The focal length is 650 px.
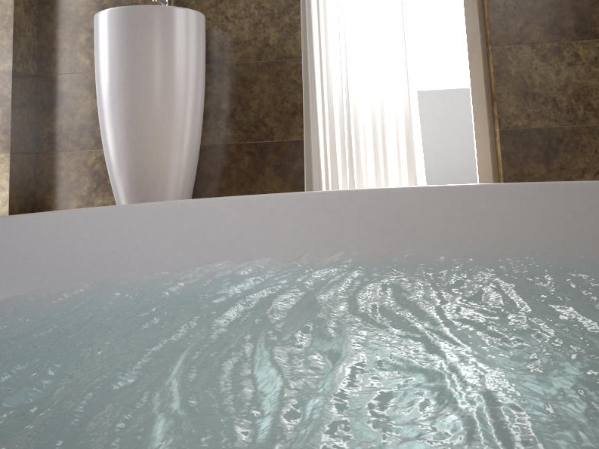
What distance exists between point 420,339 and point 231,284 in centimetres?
43

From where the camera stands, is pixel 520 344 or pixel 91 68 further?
pixel 91 68

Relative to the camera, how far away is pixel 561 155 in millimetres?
2709

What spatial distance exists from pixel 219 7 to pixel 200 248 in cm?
180

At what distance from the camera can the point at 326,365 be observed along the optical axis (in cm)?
74

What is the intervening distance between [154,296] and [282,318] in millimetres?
243

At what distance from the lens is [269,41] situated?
2.82 meters

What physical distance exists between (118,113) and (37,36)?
0.83 meters

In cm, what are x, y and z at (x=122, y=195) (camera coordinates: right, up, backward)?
(-69, 11, -262)

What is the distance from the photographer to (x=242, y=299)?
1010 millimetres

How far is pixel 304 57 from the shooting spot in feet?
9.06

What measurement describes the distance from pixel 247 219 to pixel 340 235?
0.20 meters

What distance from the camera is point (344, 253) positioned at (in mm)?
1381

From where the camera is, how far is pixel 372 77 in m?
2.73

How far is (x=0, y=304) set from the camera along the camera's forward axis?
104cm

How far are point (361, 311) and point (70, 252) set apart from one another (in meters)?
0.58

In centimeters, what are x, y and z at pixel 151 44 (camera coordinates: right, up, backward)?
(-58, 68, -246)

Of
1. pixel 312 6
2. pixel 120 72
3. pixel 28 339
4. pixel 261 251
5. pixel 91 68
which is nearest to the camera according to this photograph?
pixel 28 339

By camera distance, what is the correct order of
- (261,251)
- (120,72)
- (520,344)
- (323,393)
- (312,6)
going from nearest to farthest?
(323,393), (520,344), (261,251), (120,72), (312,6)

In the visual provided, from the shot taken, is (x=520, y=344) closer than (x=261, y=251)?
Yes

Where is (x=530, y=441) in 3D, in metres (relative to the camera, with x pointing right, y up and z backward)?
(0.16, -0.15, -0.51)

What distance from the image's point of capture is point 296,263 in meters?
1.30

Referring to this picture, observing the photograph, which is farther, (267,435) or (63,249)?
(63,249)
